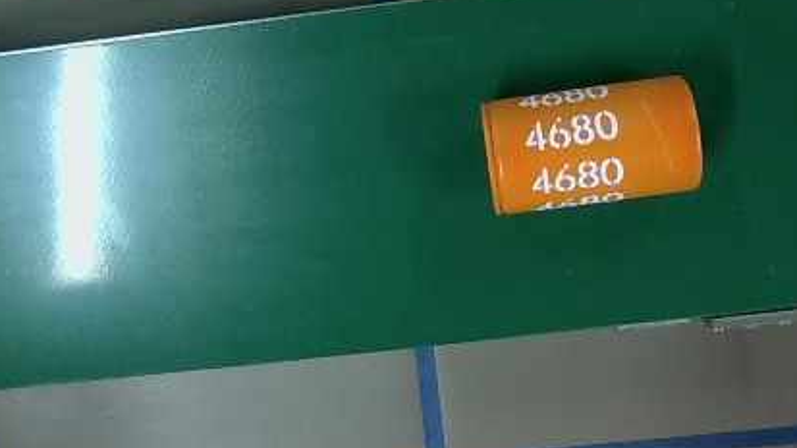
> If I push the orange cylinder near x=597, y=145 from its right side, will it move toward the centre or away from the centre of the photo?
Toward the centre.
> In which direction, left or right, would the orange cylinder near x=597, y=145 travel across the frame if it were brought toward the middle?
Left.
